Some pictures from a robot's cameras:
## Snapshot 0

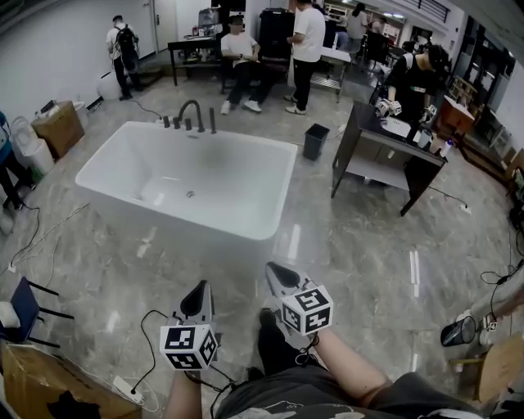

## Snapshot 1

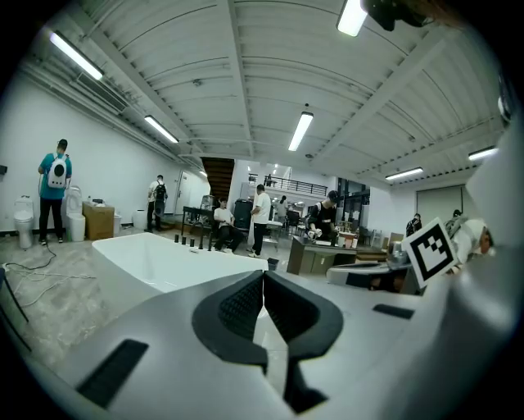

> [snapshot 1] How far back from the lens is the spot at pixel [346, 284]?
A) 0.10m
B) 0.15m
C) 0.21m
B
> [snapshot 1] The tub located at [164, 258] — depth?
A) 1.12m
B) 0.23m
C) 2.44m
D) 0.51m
A
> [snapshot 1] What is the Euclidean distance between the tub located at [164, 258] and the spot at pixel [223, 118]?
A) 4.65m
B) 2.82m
B
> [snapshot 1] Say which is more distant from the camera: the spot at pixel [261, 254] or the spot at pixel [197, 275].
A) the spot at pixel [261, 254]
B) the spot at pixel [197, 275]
A
